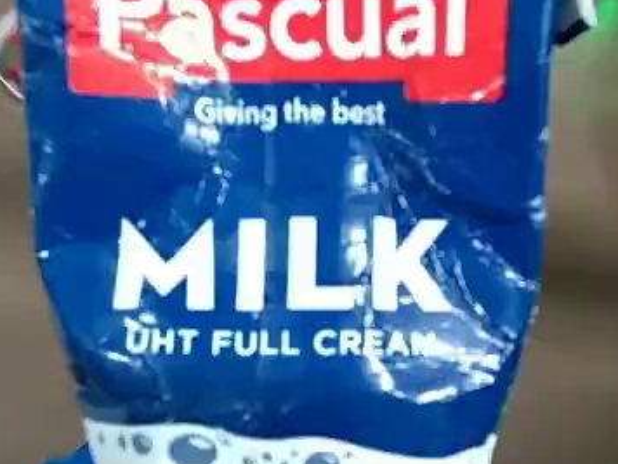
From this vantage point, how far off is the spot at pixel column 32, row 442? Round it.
Roughly 51 cm from the viewpoint.
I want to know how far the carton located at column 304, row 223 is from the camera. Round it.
Around 8 cm.
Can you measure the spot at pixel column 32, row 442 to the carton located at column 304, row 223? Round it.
About 51 cm apart.
